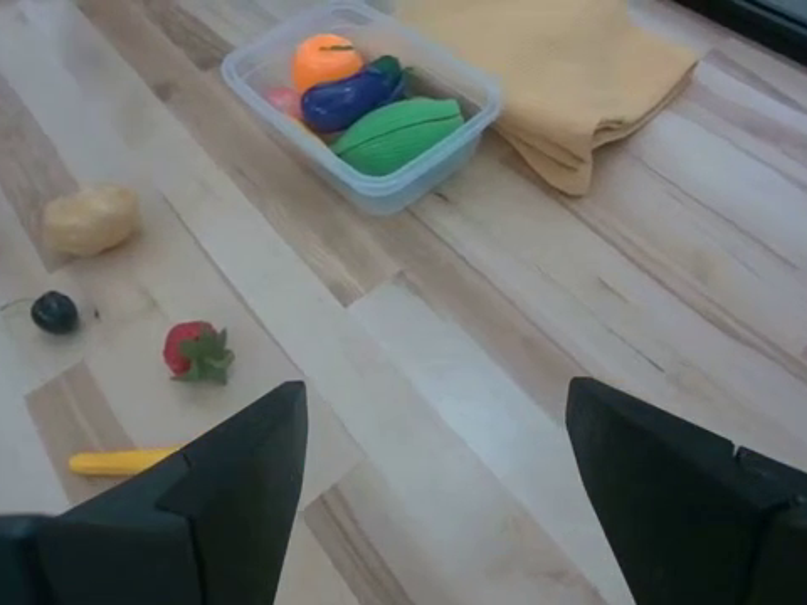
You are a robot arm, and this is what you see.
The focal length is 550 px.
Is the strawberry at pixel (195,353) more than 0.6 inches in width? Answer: yes
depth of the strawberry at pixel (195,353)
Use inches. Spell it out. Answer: eleven inches
